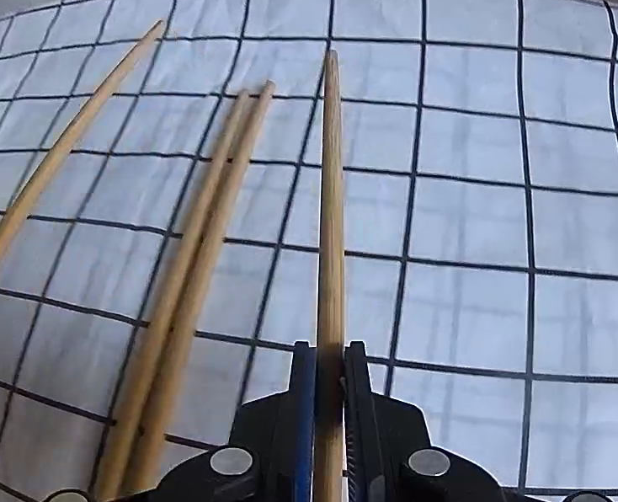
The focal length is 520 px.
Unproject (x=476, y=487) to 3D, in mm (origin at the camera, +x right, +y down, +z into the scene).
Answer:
(26, 37, 72)

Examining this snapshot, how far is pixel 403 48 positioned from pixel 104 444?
0.21 meters

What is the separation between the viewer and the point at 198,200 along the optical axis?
0.667ft

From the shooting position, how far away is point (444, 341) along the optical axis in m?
0.17

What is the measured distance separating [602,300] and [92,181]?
0.719 ft

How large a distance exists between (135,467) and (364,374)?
9.5cm

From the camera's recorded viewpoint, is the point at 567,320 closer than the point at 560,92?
Yes

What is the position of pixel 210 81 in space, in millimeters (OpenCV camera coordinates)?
(-50, -84, 245)

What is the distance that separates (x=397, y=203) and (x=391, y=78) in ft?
0.23

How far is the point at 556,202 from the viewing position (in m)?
0.19

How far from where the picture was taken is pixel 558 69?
213 millimetres

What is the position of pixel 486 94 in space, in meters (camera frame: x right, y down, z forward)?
(0.081, -0.071, 0.219)

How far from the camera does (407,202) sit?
7.73 inches

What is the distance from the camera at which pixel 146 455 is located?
15.6 cm

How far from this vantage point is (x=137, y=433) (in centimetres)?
16.2

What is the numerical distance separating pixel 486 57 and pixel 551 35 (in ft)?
0.11

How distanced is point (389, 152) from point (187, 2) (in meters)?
0.15

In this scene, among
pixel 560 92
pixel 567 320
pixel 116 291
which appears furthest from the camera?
pixel 560 92

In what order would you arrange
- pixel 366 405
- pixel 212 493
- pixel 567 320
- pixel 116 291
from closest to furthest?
pixel 212 493
pixel 366 405
pixel 567 320
pixel 116 291

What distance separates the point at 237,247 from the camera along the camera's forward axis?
0.641 feet

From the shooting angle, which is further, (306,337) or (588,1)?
(588,1)

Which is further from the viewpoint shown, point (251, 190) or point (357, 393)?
point (251, 190)

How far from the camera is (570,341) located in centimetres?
16.0
